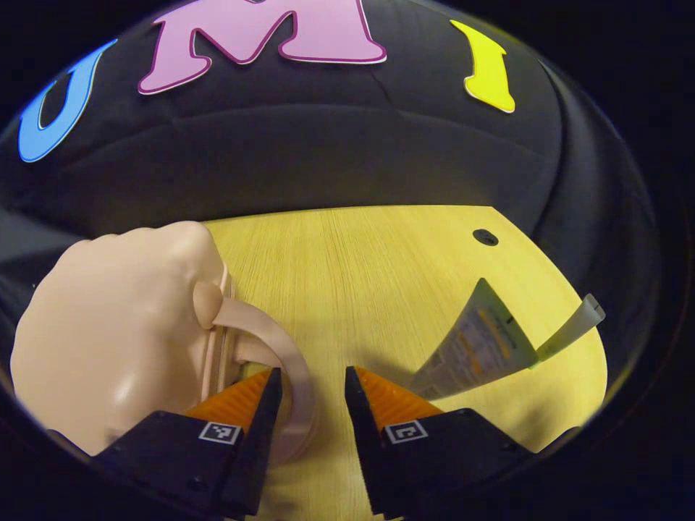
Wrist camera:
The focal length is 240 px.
which nearer the surface at column 159, row 293 vs the surface at column 327, row 386 - the surface at column 159, row 293
distance camera to the surface at column 209, row 341 - 13.2 cm
pixel of the table - column 356, row 268
